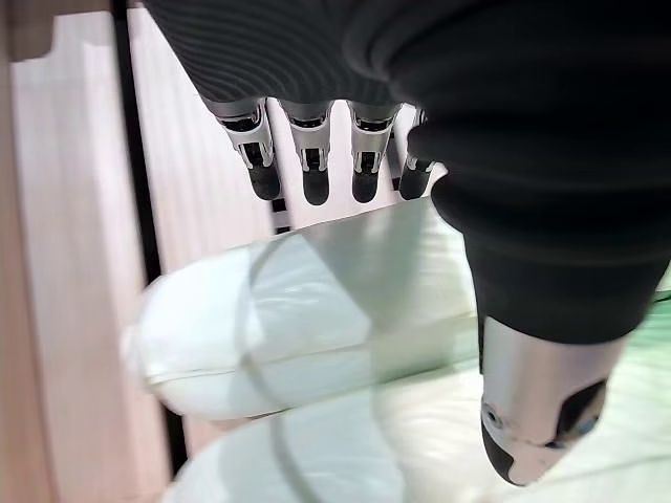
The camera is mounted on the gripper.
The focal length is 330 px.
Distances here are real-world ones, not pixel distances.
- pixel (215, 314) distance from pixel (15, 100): 0.19 m
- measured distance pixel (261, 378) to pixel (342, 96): 0.11 m
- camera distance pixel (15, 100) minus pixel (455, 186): 0.13 m
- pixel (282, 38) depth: 0.06 m
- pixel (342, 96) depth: 0.08 m
